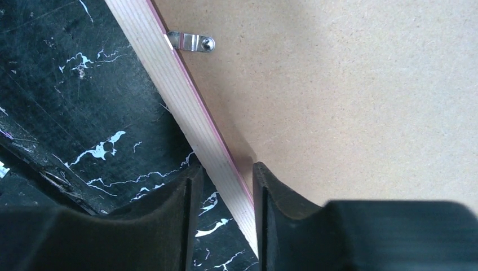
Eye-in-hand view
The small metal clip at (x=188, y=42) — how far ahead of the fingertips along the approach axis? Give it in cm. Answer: 3.0
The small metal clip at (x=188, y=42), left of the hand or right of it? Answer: left
